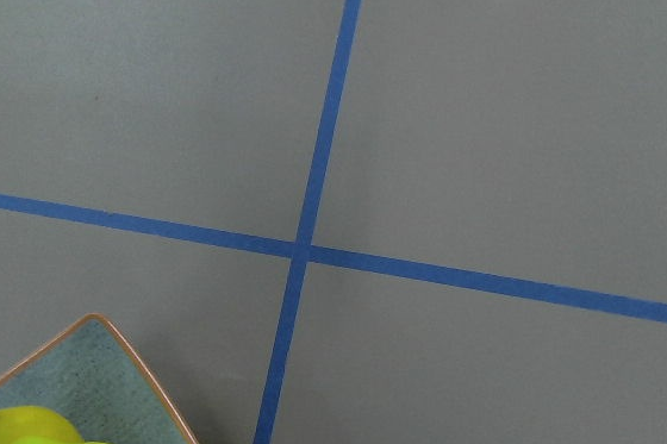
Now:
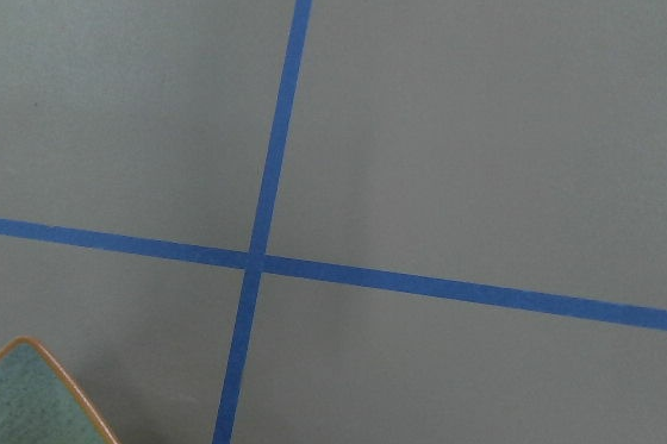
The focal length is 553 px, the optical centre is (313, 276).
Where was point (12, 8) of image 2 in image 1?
[75, 6]
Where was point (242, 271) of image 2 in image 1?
[289, 260]
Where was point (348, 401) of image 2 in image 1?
[386, 384]
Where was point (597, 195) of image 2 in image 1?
[629, 197]
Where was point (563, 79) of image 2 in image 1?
[601, 84]
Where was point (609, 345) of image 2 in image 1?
[636, 339]
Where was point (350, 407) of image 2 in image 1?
[388, 389]
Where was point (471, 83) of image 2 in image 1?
[511, 87]
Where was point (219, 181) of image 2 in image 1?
[269, 174]
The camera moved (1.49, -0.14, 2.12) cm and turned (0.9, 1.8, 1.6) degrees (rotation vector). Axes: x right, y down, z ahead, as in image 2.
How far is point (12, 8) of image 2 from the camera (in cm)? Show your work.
Same point in image 1: (75, 6)
Lens distortion: small
With the camera's turn undone = (75, 6) rotated by (-0.9, -1.8, -1.6) degrees = (49, 20)
Shift in x = 49 - 12 = 37 px
Pixels from centre = 49 - 313 = -264 px
Depth = (focal length · move right - pixels from centre · move ahead) / shift = (553 · 1.49 - (-264) · 2.12) / 37 = (823.97 - (-559.68)) / 37 = 1383.65 / 37 = 37.4 cm
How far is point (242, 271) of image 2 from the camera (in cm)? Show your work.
Same point in image 1: (289, 260)
Lens distortion: small
With the camera's turn undone = (289, 260) rotated by (-0.9, -1.8, -1.6) degrees = (271, 270)
Shift in x = 271 - 242 = 29 px
Pixels from centre = 271 - 313 = -42 px
Depth = (focal length · move right - pixels from centre · move ahead) / shift = (553 · 1.49 - (-42) · 2.12) / 29 = (823.97 - (-89.04)) / 29 = 913.01 / 29 = 31.5 cm
